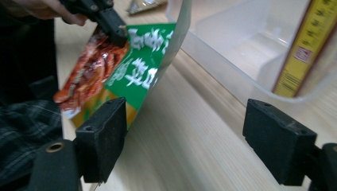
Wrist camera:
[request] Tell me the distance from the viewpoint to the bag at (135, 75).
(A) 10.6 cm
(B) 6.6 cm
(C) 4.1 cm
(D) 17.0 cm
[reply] (D) 17.0 cm
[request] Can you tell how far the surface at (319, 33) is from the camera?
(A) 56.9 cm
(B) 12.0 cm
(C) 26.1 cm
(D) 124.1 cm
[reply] (B) 12.0 cm
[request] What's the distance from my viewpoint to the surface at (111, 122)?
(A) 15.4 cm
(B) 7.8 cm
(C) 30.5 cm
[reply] (B) 7.8 cm
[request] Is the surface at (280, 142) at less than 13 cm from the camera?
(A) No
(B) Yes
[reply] (B) Yes
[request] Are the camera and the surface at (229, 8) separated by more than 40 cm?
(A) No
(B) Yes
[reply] (A) No
